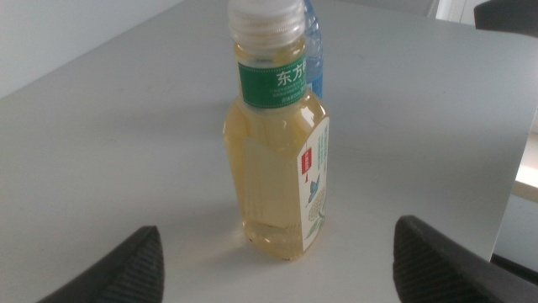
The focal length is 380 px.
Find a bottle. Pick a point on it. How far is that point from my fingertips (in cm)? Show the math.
Where the fingertips would meet: at (281, 250), depth ≈ 11.9 cm
Bottle: at (275, 131), depth ≈ 22.6 cm
Forward = object depth − fingertip depth = 22.6 − 11.9 = 10.7 cm
Right of the fingertips ≈ 0.0 cm
Down from the fingertips ≈ -4.3 cm
Distance = √(forward² + right² + down²) = √(10.7² + 0.0² + (-4.3)²) = 11.5 cm
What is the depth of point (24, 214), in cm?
37.6
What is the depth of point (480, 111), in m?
0.439
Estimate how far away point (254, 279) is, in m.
0.307
